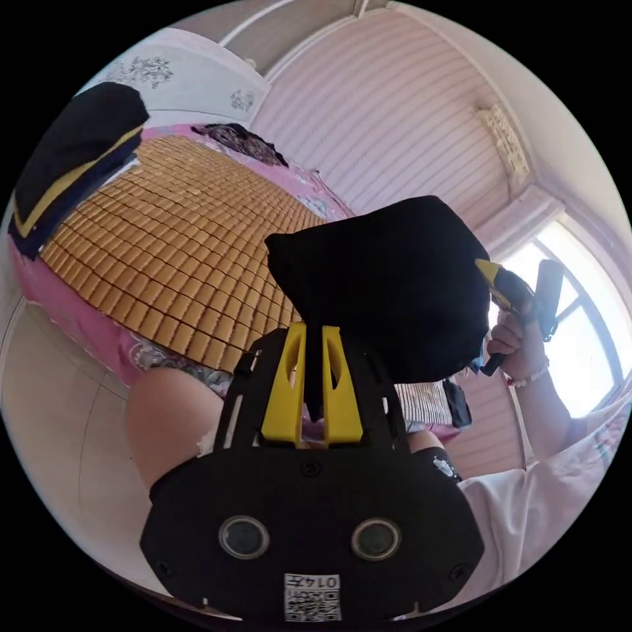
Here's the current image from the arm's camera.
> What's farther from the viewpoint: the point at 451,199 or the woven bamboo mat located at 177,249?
point at 451,199
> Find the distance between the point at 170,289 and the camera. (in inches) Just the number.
9.1
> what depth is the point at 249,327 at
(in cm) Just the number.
30.1
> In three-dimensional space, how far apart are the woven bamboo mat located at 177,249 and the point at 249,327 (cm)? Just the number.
20.2
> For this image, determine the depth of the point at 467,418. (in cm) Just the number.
82.4
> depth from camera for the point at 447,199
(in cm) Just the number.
160.5
